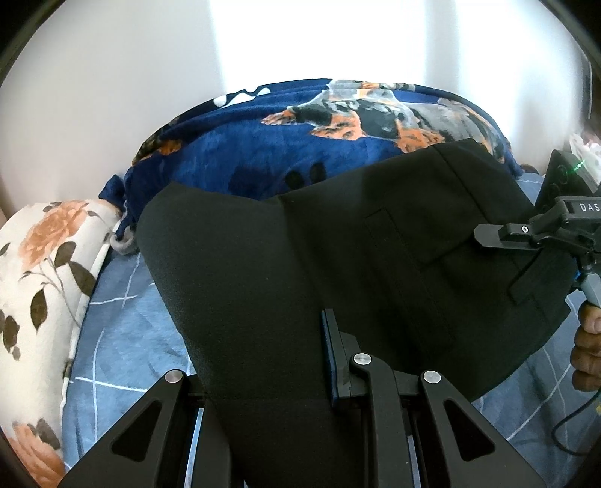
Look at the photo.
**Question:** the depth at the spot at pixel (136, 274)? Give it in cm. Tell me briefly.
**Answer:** Depth: 25.2 centimeters.

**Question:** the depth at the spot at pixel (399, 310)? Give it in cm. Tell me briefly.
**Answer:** Depth: 13.3 centimeters.

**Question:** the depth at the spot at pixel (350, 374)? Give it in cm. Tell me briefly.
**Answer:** Depth: 7.5 centimeters.

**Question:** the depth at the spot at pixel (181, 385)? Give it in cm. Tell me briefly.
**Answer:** Depth: 6.4 centimeters.

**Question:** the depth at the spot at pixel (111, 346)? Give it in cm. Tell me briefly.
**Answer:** Depth: 17.3 centimeters.

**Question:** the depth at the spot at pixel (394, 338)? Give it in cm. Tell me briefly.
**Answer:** Depth: 12.8 centimeters.

